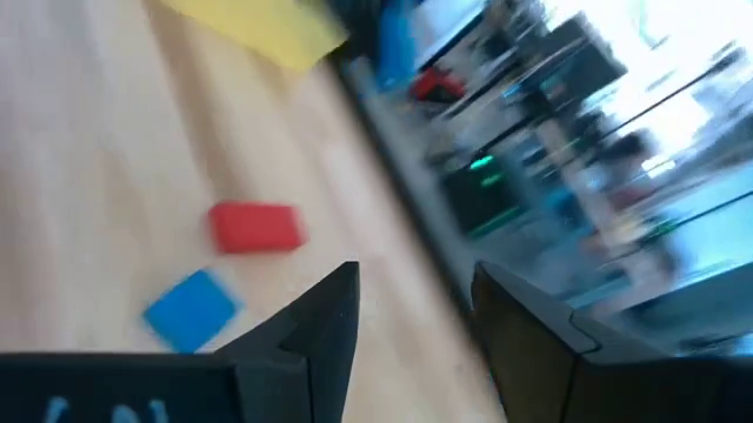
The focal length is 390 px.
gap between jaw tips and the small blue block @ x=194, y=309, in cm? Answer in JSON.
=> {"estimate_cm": 13.7}
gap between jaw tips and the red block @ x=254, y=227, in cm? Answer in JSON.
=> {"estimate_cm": 15.9}
